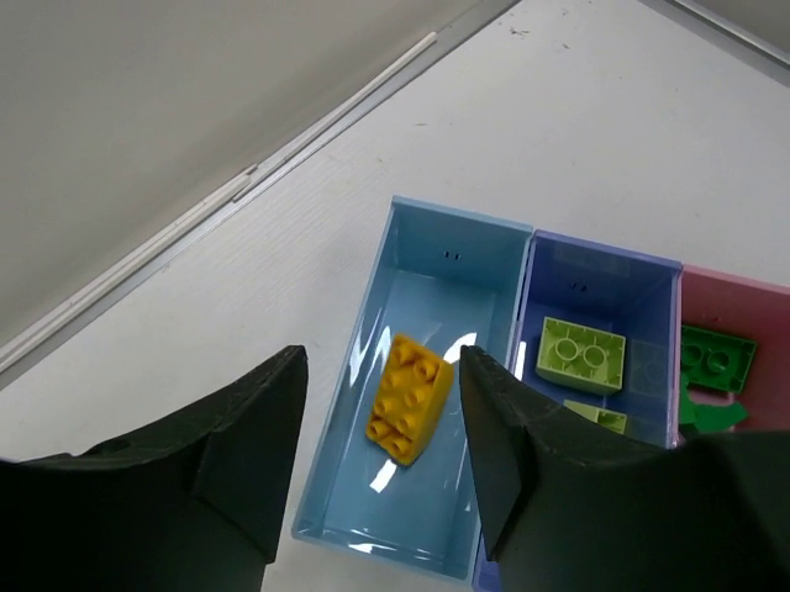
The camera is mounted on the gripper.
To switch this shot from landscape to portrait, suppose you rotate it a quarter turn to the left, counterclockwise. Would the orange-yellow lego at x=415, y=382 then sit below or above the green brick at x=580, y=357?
Below.
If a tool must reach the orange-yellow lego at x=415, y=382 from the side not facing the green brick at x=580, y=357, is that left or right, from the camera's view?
Left.
